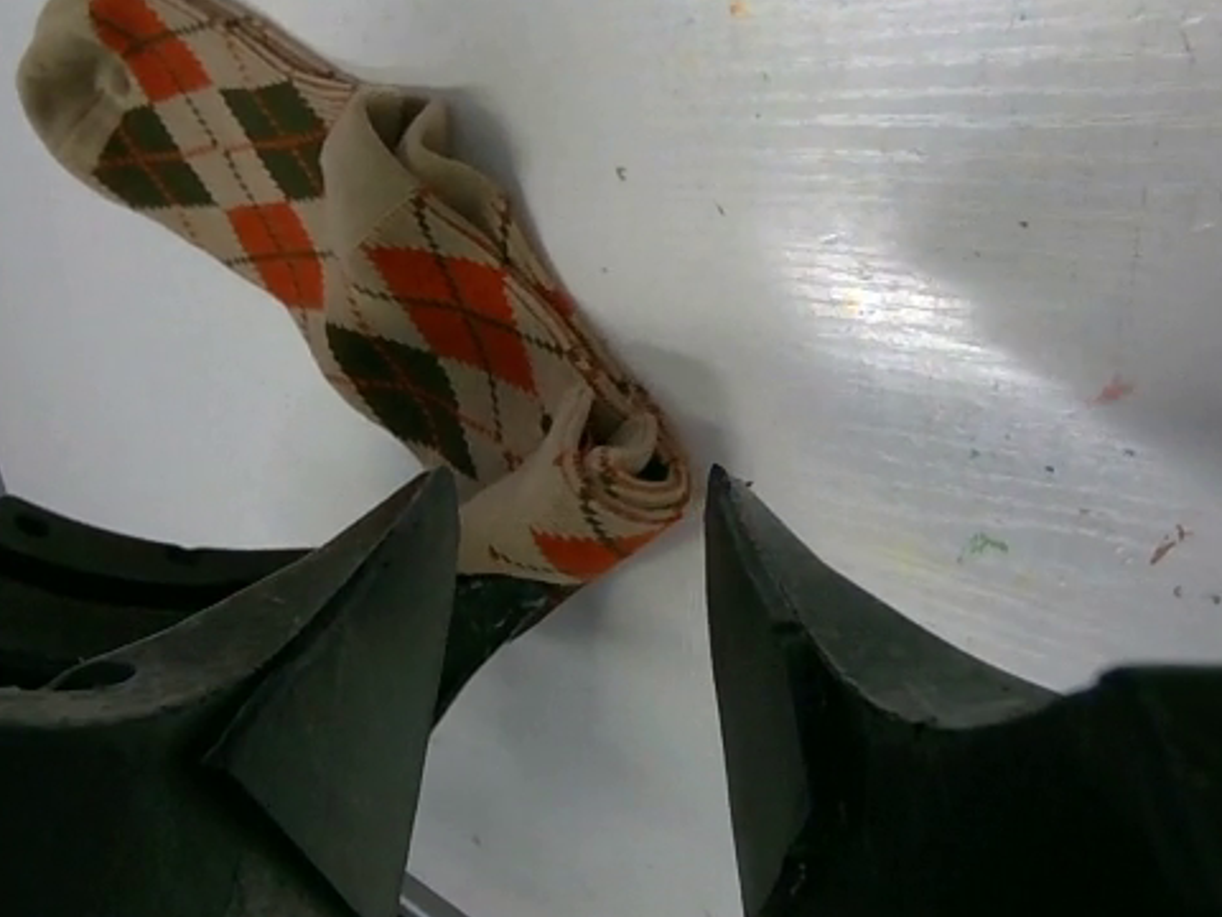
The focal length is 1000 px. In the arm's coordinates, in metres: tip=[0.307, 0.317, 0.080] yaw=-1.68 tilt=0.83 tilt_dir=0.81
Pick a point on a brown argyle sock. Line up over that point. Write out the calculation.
Brown argyle sock: at (166, 98)
Where the gripper would land: (816, 366)
Offset right in the image ≈ -0.209 m
Offset up in the image ≈ 0.034 m
Image right, in the arm's axes = (cos(yaw), sin(yaw)) = (cos(-1.68), sin(-1.68)) = (-0.109, -0.994)
Image up, in the arm's axes = (-sin(yaw), cos(yaw)) = (0.994, -0.109)
Move = offset right × image right + offset up × image up = -0.209 × (-0.109, -0.994) + 0.034 × (0.994, -0.109) = (0.057, 0.204) m
New position = tip + move = (0.307, 0.317) + (0.057, 0.204) = (0.364, 0.521) m
Distance to move = √(0.057² + 0.204²) = 0.212 m
Lined up before moving (within 0.02 m)? 0.212 ≥ 0.02, so no
